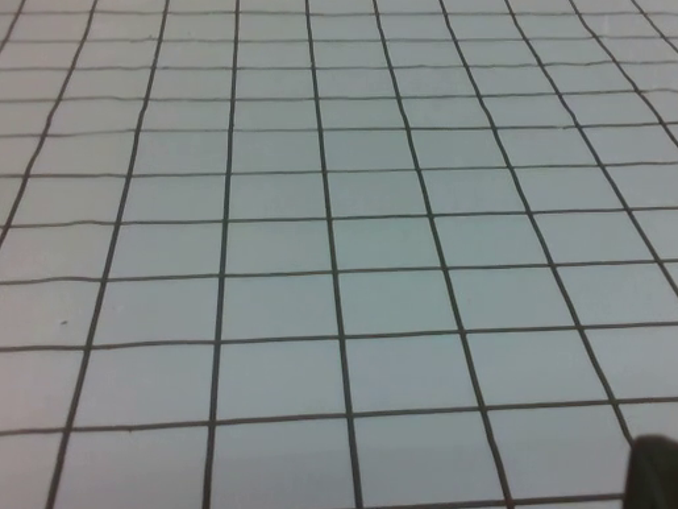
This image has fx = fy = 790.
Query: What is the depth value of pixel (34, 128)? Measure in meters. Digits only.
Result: 0.404
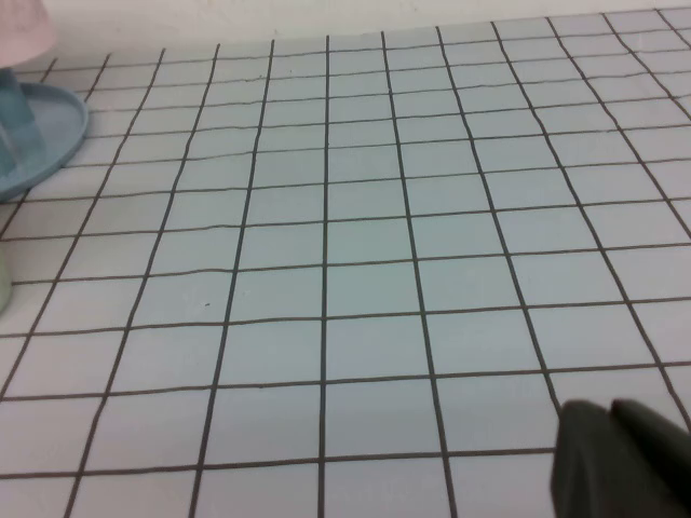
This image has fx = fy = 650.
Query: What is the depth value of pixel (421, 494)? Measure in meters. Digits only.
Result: 0.238
